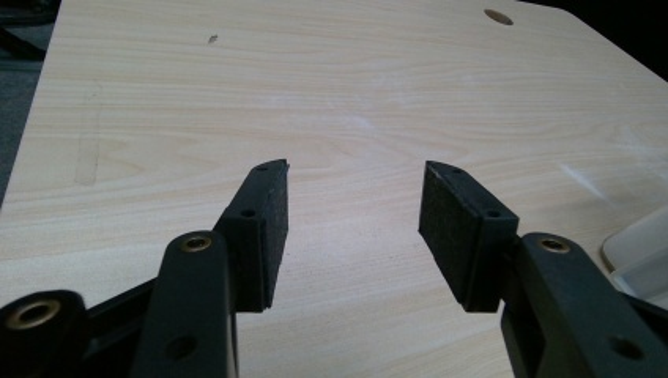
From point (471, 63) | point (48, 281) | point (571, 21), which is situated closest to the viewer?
point (48, 281)

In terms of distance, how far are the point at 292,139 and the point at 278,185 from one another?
141 millimetres

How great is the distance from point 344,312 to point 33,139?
193mm

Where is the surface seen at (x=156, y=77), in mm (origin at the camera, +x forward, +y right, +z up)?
(240, -125, 78)

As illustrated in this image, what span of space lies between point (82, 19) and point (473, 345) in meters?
0.349

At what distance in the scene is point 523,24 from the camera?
542mm

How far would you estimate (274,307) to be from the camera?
0.534 feet

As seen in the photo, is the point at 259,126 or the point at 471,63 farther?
the point at 471,63

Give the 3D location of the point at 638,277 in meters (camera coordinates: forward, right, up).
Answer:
(0.192, 0.174, -0.051)

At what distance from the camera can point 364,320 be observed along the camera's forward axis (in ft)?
0.559

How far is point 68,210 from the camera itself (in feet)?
0.545

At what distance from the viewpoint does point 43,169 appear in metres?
0.176

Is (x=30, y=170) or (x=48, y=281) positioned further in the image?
(x=30, y=170)

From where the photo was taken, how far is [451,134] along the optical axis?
292 mm

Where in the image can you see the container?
(642, 252)

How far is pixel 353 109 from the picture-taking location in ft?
0.909

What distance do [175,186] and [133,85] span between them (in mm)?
92

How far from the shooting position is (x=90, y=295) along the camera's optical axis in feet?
0.479
